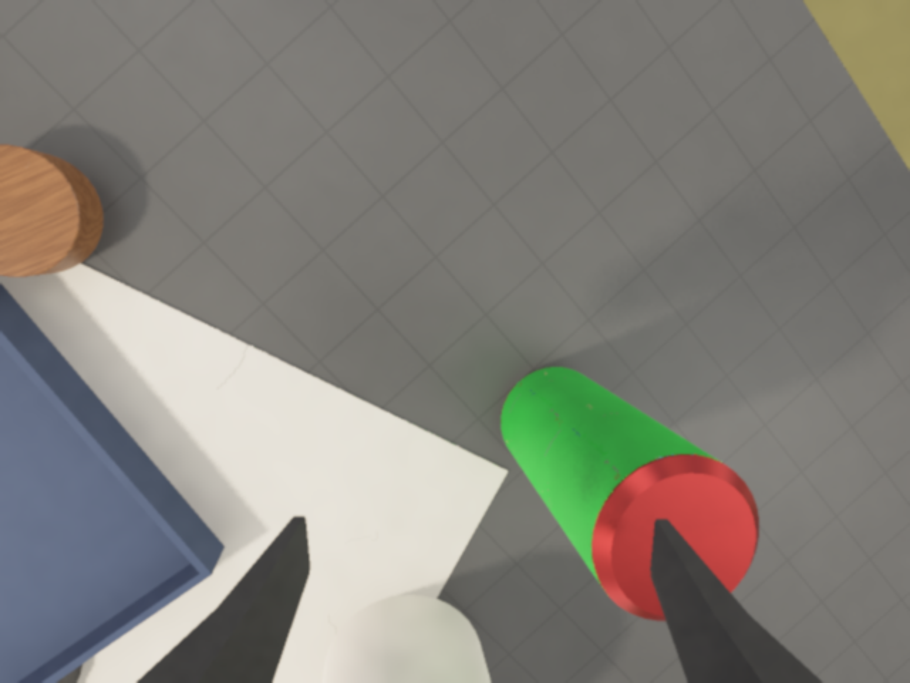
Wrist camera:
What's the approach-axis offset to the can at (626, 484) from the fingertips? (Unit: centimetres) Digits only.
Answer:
1.7
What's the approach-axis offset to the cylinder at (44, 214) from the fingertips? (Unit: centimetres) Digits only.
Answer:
9.7
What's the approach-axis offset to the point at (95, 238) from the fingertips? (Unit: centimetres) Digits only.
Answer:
11.5
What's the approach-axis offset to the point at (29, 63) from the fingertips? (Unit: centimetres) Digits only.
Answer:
12.7
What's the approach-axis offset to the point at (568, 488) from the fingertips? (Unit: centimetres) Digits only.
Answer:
4.0
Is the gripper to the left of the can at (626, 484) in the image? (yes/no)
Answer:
Yes
